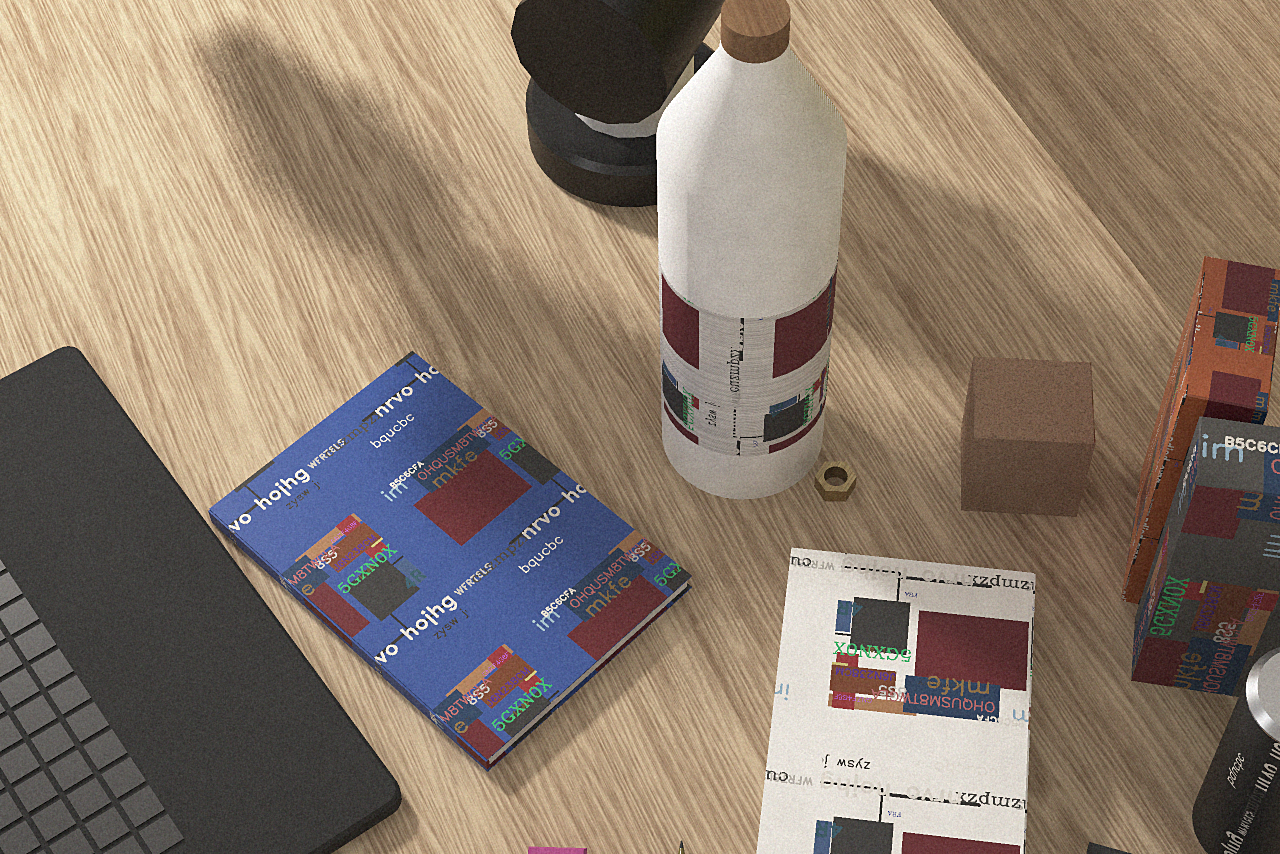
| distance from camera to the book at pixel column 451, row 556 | 1.132 m |
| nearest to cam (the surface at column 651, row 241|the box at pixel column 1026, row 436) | the box at pixel column 1026, row 436 |
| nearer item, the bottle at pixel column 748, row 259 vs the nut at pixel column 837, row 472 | the bottle |
